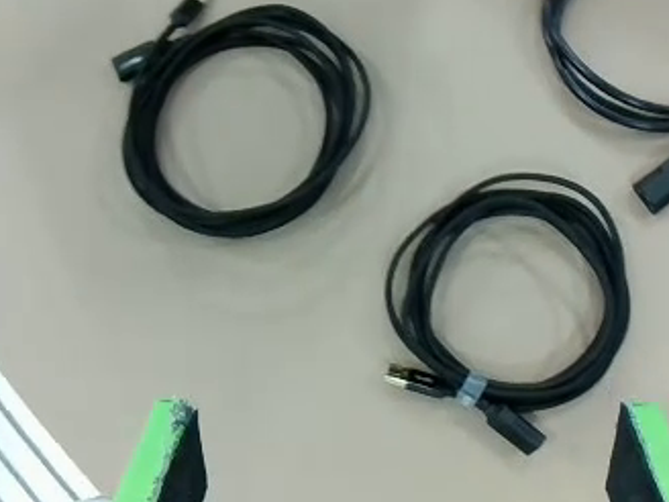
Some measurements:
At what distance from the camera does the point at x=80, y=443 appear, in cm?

Its depth is about 42.1 centimetres.

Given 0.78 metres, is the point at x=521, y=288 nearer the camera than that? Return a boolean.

True

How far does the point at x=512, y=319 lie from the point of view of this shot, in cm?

The camera is 41.3 centimetres from the point at x=512, y=319.

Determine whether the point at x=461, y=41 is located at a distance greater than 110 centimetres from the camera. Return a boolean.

False

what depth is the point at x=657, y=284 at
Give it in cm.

The point at x=657, y=284 sits about 40.9 centimetres away.

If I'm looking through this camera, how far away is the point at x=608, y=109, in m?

Somewhere near 0.425 metres.

